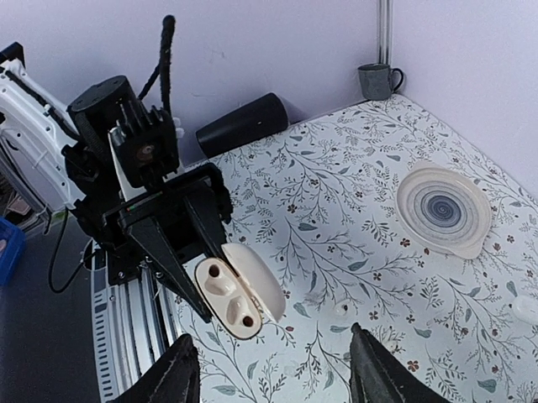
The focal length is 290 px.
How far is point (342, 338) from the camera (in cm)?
35.0
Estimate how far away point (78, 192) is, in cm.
38.8
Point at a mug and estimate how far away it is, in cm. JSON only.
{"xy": [378, 80], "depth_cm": 68.0}
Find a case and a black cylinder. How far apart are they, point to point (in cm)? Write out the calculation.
Case: at (229, 295), depth: about 15.3 cm
Black cylinder: at (245, 125), depth: about 63.4 cm
Offset in the image plane: about 22.4 cm
Depth offset = 63.4 - 15.3 = 48.1 cm
Straight-line distance = sqrt(offset in the image plane^2 + depth offset^2) = sqrt(22.4^2 + 48.1^2) = 53.1 cm
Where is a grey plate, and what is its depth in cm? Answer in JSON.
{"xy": [443, 209], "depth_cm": 44.3}
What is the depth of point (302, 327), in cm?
37.2
